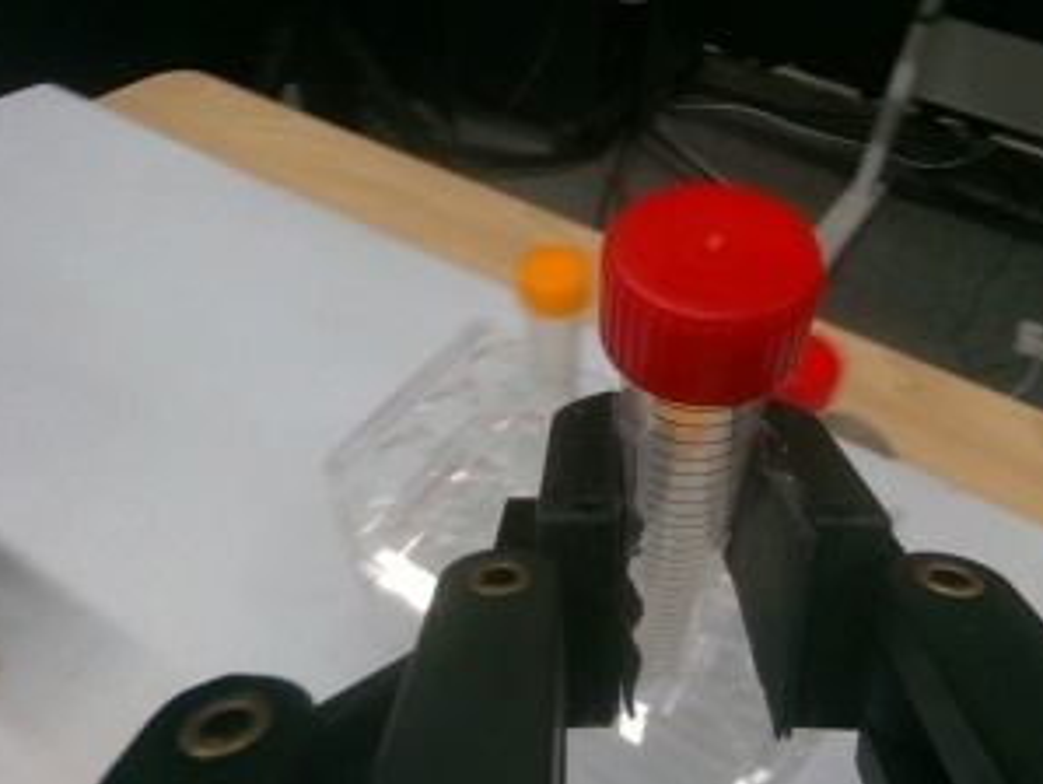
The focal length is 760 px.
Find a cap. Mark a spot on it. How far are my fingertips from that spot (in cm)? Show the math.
Where the fingertips would meet: at (664, 463), depth ≈ 11.2 cm
Cap: at (712, 253), depth ≈ 6.0 cm
Ahead = object depth − fingertip depth = 6.0 − 11.2 = -5.2 cm
Right of the fingertips ≈ 0.0 cm
Down from the fingertips ≈ -2.0 cm
Distance = √(ahead² + right² + down²) = √((-5.2)² + 0.0² + (-2.0)²) = 5.6 cm
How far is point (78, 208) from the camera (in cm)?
41.2
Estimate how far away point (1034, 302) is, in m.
1.476
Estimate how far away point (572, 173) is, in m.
1.682
